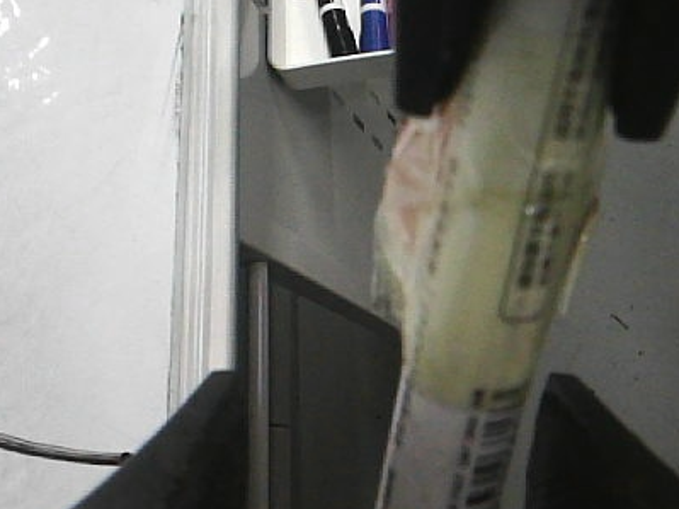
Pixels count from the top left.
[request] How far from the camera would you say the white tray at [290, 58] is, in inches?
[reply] roughly 17.6 inches
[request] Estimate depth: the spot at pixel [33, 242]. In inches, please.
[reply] roughly 9.9 inches
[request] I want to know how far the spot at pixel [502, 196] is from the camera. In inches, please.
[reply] roughly 3.1 inches
